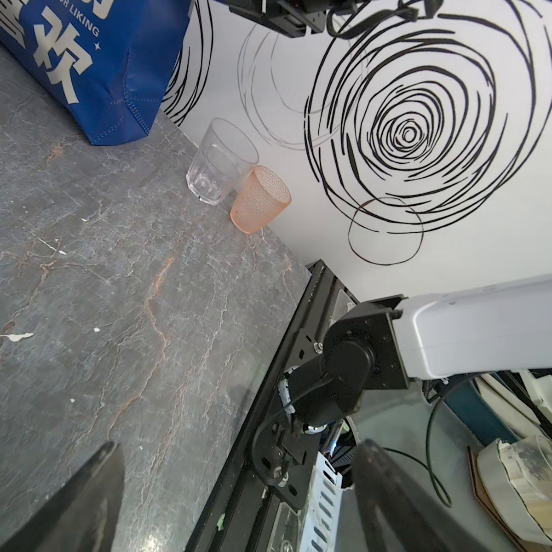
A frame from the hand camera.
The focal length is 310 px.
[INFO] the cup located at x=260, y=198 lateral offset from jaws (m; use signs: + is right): 0.033
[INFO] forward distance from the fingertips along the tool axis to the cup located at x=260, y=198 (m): 0.380
